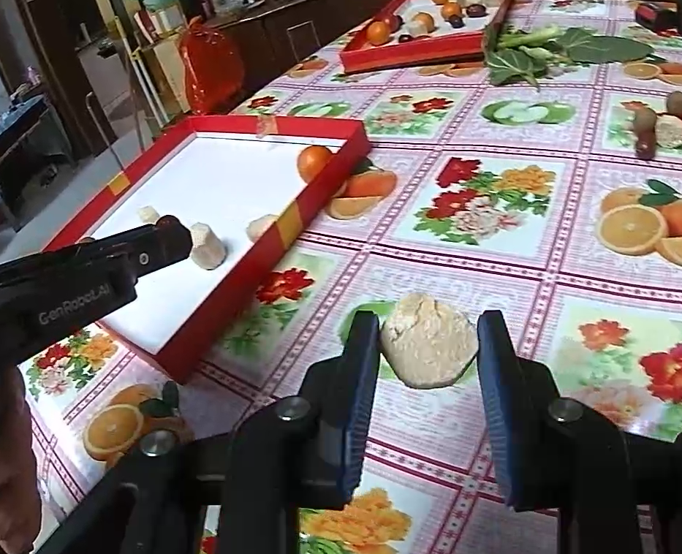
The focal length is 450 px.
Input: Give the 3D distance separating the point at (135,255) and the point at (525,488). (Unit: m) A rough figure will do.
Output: 0.17 m.
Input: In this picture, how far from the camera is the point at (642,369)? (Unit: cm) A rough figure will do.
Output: 17 cm.
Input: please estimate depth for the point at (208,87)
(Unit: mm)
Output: 1484 mm.
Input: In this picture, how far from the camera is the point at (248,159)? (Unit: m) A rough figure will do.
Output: 0.44 m.
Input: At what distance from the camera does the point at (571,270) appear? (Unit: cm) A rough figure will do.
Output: 23 cm.
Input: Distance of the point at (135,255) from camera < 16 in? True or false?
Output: True.
